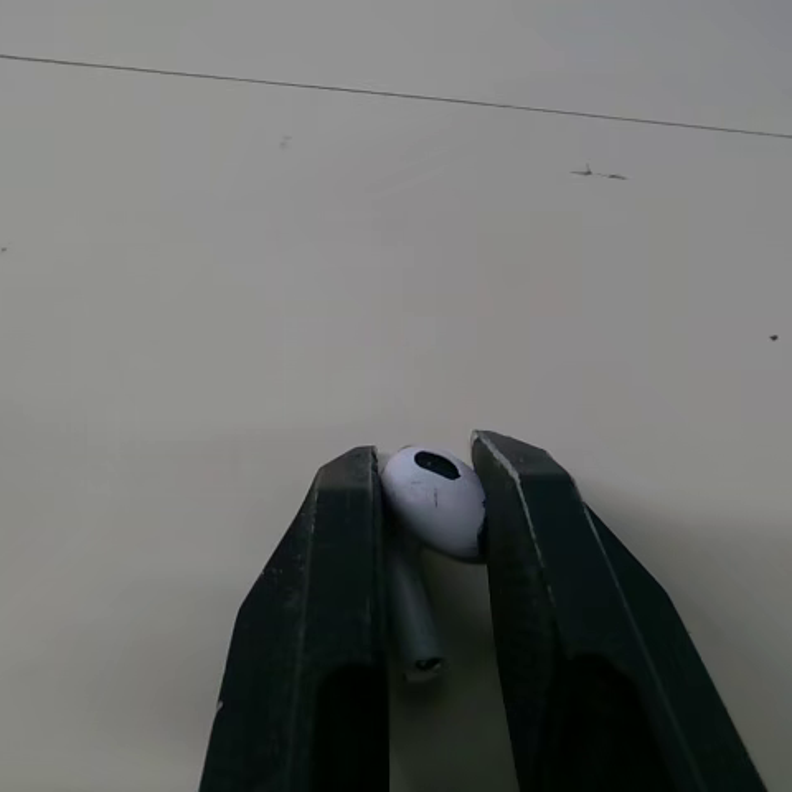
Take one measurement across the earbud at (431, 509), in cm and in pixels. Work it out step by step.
Real size ≈ 1.4 cm
Edges: (427, 545), (439, 450)
Apparent size = sqrt((439 - 427)^2 + (545 - 450)^2) = 96 px
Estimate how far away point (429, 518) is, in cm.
8.5
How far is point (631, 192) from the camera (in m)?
0.15
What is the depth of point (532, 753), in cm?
6.7
